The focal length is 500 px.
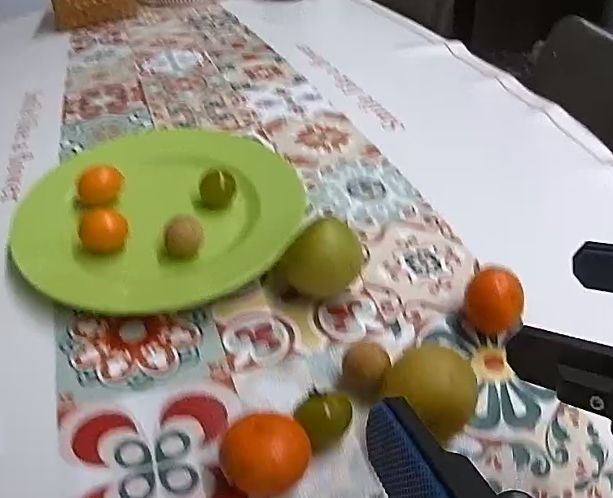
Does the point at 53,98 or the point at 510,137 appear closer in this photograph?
the point at 510,137

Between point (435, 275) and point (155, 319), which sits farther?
point (435, 275)

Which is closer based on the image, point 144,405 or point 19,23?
point 144,405

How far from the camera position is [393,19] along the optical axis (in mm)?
823

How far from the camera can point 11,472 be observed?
20.6cm

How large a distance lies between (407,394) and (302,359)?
0.08 m

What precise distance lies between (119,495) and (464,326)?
22.2 cm

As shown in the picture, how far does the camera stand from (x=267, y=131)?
479 millimetres

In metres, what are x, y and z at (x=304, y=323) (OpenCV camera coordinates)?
(-0.001, 0.045, 0.299)

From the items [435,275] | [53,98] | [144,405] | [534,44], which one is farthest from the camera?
[534,44]

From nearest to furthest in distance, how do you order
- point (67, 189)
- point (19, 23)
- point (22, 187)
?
point (67, 189) < point (22, 187) < point (19, 23)

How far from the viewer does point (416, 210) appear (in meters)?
0.39

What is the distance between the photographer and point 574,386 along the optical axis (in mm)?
125

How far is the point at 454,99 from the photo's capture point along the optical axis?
1.857 feet

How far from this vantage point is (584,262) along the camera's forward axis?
0.18 m

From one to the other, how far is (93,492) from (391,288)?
0.713 ft

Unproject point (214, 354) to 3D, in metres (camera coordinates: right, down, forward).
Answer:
(-0.051, 0.060, 0.278)

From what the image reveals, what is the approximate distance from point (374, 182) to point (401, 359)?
0.21m

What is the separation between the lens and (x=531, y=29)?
2.13 meters

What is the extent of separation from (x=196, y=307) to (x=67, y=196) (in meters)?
0.16

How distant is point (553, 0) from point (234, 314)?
2539 millimetres

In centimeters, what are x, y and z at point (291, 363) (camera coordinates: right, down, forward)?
(-0.8, 6.4, 27.7)

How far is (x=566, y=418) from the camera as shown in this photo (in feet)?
0.84
